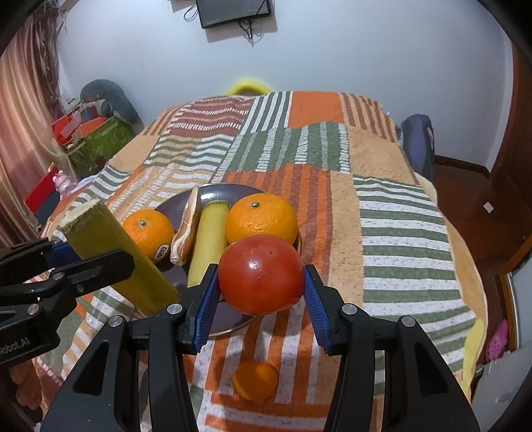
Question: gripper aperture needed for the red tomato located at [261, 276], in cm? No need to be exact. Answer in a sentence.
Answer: The width of the red tomato located at [261, 276] is 5 cm.

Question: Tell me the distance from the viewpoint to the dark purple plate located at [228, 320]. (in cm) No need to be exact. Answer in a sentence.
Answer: The z-distance from the camera to the dark purple plate located at [228, 320] is 15 cm.

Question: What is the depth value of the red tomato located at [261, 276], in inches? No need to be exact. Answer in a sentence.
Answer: The distance between the lens and the red tomato located at [261, 276] is 4 in.

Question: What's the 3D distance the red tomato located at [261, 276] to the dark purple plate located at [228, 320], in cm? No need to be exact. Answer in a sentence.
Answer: A straight line from the red tomato located at [261, 276] to the dark purple plate located at [228, 320] would be 9 cm long.

